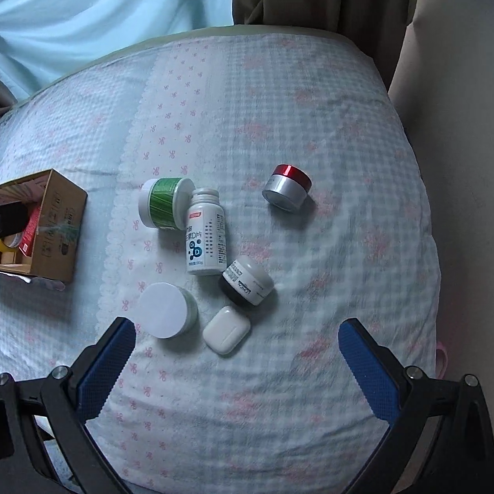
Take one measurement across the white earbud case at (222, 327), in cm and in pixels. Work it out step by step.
Real size ≈ 4.3 cm
Edges: (212, 319), (239, 343)
Size in pixels = √((239 - 212)² + (343 - 319)²) = 36 px
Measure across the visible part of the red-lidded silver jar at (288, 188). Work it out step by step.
Real size ≈ 4.9 cm
Edges: (269, 178), (306, 198)
Size in pixels = √((306 - 269)² + (198 - 178)²) = 42 px
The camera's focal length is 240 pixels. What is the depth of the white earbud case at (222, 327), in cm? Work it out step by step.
Distance = focal length × real size / size in pixels = 240 × 4.3 / 36 = 28.7 cm
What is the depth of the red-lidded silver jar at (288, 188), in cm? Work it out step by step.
Distance = focal length × real size / size in pixels = 240 × 4.9 / 42 = 28.0 cm
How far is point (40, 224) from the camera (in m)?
0.240
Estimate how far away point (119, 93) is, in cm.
39.8
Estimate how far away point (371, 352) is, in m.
0.079
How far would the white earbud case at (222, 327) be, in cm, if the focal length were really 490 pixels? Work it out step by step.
Distance = focal length × real size / size in pixels = 490 × 4.3 / 36 = 58.5 cm
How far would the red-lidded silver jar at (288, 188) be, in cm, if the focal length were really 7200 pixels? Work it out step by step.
Distance = focal length × real size / size in pixels = 7200 × 4.9 / 42 = 840.0 cm
